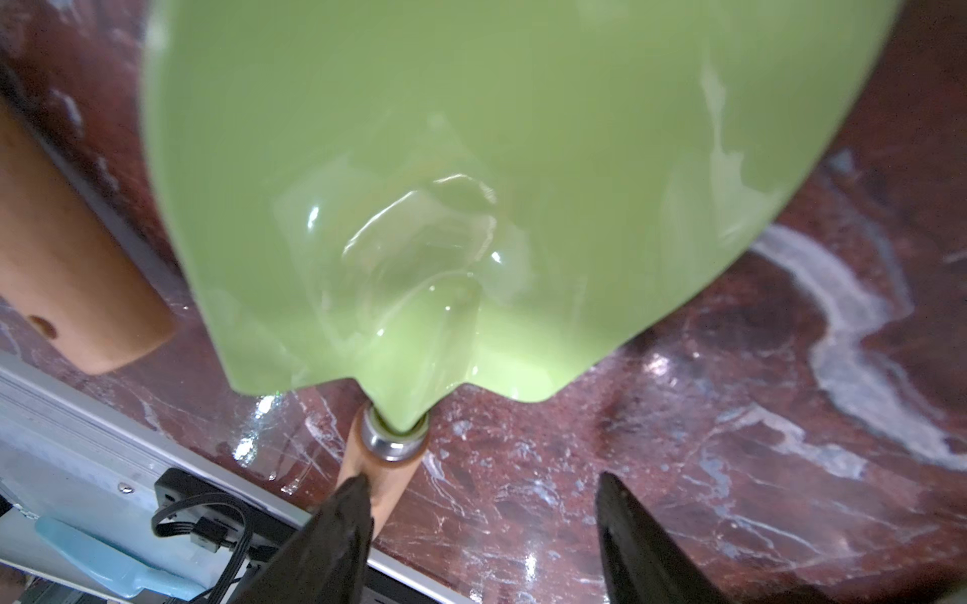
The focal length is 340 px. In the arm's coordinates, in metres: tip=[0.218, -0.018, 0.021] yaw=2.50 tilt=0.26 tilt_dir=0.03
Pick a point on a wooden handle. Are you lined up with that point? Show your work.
Wooden handle: pixel (385, 470)
Spot straight below the gripper: (492, 437)
Gap right in the picture ≈ -0.028 m
Gap up in the picture ≈ 0.005 m (measured in the arm's xy plane; from this camera angle, the point appears below the landing spot)
Picture right, in the arm's axes = (cos(yaw), sin(yaw)) = (cos(2.50), sin(2.50)) = (-0.801, 0.598)
Picture up, in the arm's axes = (-sin(yaw), cos(yaw)) = (-0.598, -0.801)
Move = gap right × picture right + gap up × picture up = -0.028 × (-0.801, 0.598) + 0.005 × (-0.598, -0.801) = (0.019, -0.021) m
Goal = tip + move = (0.218, -0.018) + (0.019, -0.021) = (0.237, -0.039) m
Distance to move = √(0.019² + (-0.021)²) = 0.028 m
Lined up (within 0.02 m)? 0.028 ≥ 0.02, so no
